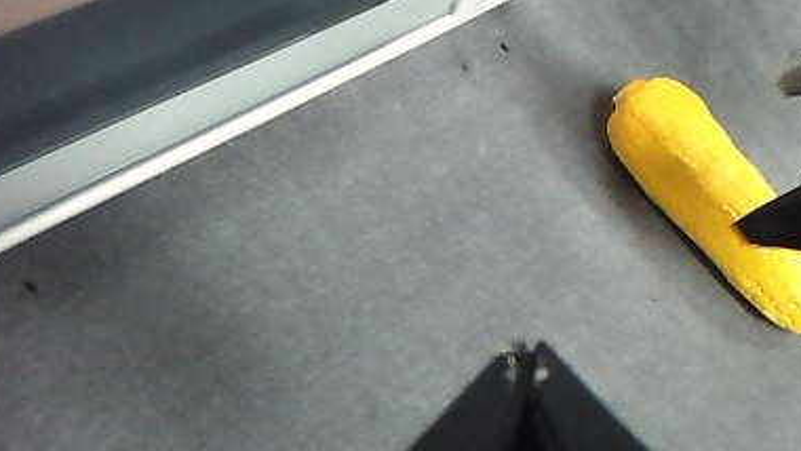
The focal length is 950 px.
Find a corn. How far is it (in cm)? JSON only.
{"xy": [667, 138], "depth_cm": 40.1}
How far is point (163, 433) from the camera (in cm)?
30.9
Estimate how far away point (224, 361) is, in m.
0.326
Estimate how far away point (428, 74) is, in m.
0.411
